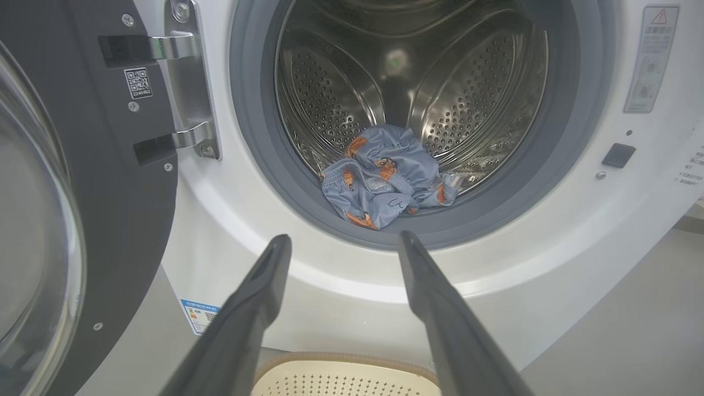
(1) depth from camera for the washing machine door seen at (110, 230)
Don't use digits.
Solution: eighteen centimetres
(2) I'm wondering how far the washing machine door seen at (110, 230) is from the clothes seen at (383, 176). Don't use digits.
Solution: twenty-seven centimetres
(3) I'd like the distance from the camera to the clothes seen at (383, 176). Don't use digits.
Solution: thirty-five centimetres
